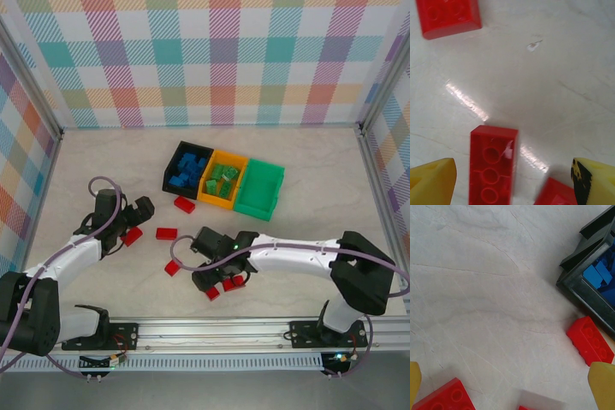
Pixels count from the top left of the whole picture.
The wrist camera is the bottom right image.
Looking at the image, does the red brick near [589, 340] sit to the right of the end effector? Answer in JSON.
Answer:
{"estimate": true}
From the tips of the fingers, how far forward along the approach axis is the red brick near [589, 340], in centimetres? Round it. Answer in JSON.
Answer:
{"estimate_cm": 10}
